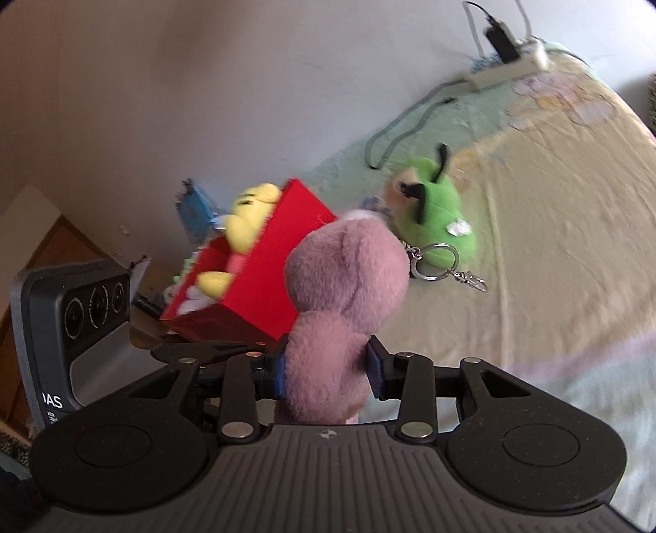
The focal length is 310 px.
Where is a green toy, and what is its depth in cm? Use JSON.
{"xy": [433, 219], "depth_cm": 24.6}
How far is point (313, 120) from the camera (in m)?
0.74
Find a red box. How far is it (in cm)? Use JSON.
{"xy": [256, 310], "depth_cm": 29.7}
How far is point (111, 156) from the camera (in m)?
1.06
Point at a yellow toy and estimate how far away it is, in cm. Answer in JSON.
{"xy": [253, 206], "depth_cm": 33.4}
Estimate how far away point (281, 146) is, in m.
0.84
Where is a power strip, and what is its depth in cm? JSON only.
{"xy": [534, 60], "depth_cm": 32.9}
